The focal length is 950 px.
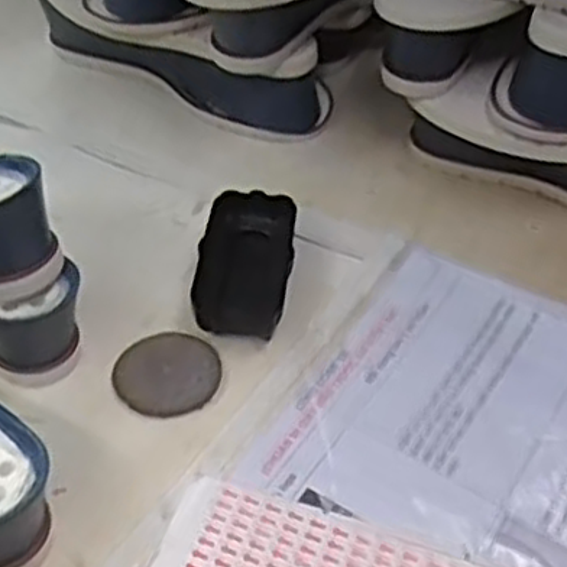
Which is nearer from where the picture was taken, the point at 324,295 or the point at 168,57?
the point at 324,295

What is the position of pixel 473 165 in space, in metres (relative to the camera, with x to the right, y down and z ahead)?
(0.126, -0.078, 0.636)

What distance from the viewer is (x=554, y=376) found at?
1.709ft

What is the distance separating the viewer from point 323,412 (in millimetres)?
501

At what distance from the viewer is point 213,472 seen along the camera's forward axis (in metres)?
0.471

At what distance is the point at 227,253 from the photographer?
568 mm

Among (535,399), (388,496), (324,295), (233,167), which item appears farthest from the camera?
(233,167)

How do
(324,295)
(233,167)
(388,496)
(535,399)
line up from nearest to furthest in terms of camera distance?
1. (388,496)
2. (535,399)
3. (324,295)
4. (233,167)

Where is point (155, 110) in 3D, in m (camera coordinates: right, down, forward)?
(-0.095, -0.128, 0.698)

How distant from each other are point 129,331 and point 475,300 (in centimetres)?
20.0

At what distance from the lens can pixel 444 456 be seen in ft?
1.594

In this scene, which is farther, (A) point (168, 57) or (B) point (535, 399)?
(A) point (168, 57)

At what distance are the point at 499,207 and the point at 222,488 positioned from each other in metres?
0.292

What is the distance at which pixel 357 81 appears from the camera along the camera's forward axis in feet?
2.372

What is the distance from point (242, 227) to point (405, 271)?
0.105 metres

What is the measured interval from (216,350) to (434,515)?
5.84 inches

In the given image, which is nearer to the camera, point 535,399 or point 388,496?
point 388,496

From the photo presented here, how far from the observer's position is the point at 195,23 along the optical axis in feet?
2.108

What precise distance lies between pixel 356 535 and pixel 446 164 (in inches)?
11.62

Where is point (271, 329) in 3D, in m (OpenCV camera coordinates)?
(-0.007, 0.025, 0.527)

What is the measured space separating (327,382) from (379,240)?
11.4 centimetres

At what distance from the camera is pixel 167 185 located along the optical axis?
25.11 inches

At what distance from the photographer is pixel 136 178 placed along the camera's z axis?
0.646 meters
